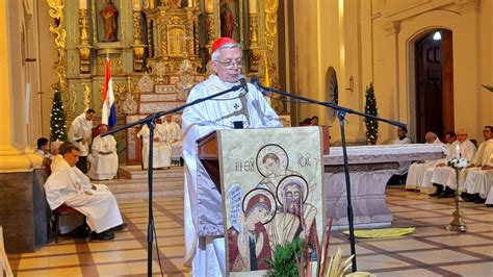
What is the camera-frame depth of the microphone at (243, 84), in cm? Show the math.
Opposite edges: (241, 74), (245, 92)
Physical size across the view ~ 10.5 cm
Apparent size = sqrt((245 - 241)**2 + (92 - 74)**2) = 18 px
Focal length ~ 680 px
Depth = focal length * physical size / apparent size = 680 * 10.5 / 18 = 396.7 cm
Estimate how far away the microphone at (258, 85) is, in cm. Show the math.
Opposite edges: (250, 78), (266, 94)
Physical size across the view ~ 12.8 cm
Apparent size = sqrt((266 - 250)**2 + (94 - 78)**2) = 23 px
Depth = focal length * physical size / apparent size = 680 * 12.8 / 23 = 378.4 cm
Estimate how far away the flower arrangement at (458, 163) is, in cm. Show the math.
Opposite edges: (447, 163), (469, 163)
Physical size across the view ~ 24.6 cm
Apparent size = 469 - 447 = 22 px
Depth = focal length * physical size / apparent size = 680 * 24.6 / 22 = 760.4 cm
